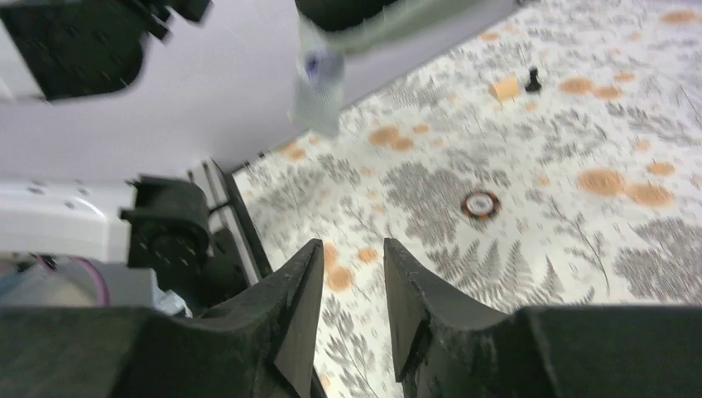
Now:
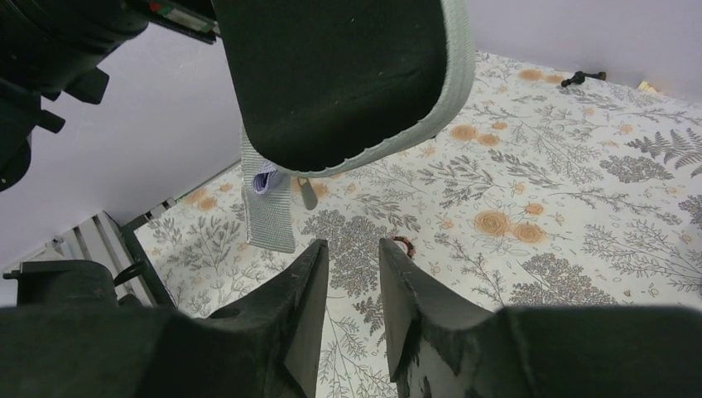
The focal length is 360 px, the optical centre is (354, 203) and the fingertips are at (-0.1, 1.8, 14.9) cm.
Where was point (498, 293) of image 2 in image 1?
[599, 258]
